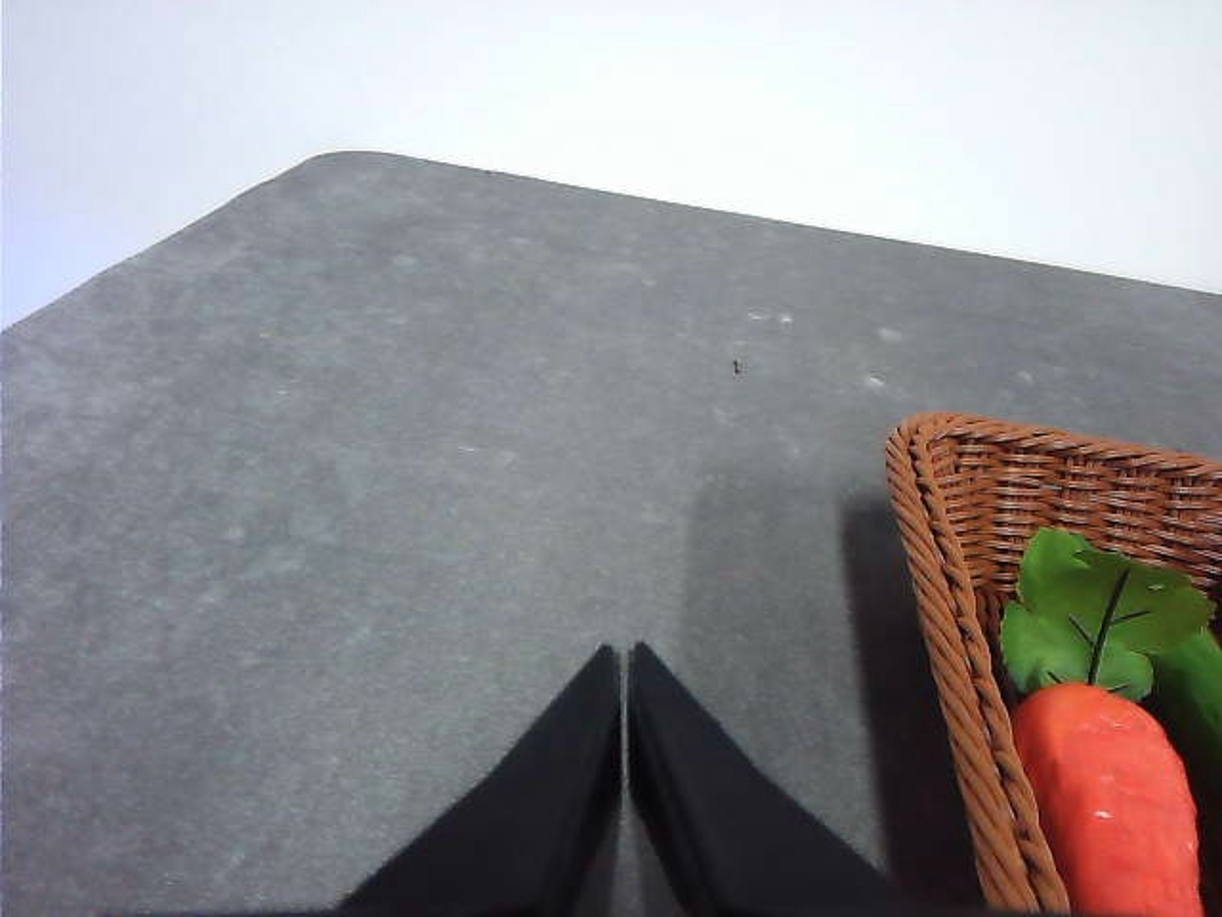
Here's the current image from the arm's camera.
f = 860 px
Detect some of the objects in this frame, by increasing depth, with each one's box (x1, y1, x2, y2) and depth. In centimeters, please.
red plastic vegetable: [1014, 682, 1203, 917], 20.6 cm
green vegetable: [1001, 527, 1212, 701], 24.5 cm
brown wicker basket: [886, 413, 1222, 911], 32.9 cm

